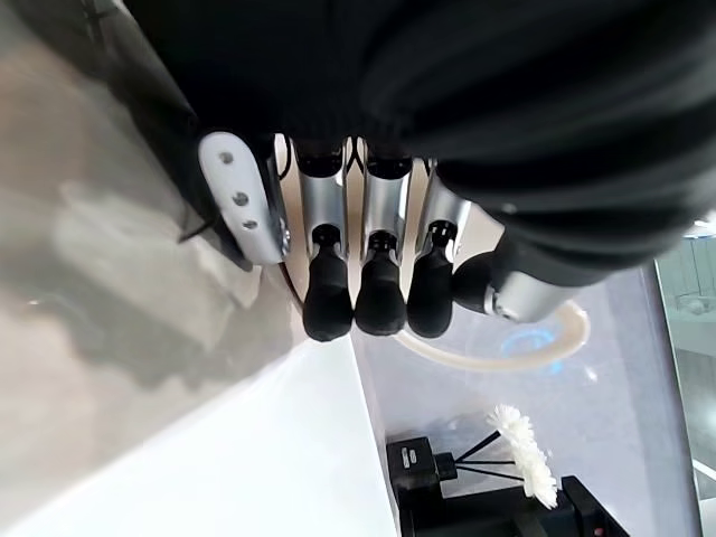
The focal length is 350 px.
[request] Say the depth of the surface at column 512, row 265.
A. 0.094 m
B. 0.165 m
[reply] A
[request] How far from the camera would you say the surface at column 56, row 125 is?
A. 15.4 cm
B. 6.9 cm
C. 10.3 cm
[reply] B
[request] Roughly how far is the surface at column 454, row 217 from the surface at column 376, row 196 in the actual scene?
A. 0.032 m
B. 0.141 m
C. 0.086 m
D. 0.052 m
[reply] A
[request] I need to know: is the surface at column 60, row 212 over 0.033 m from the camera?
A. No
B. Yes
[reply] B
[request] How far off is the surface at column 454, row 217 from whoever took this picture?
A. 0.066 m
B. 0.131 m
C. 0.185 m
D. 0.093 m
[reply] B
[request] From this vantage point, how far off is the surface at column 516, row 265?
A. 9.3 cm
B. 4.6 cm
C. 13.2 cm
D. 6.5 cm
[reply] A
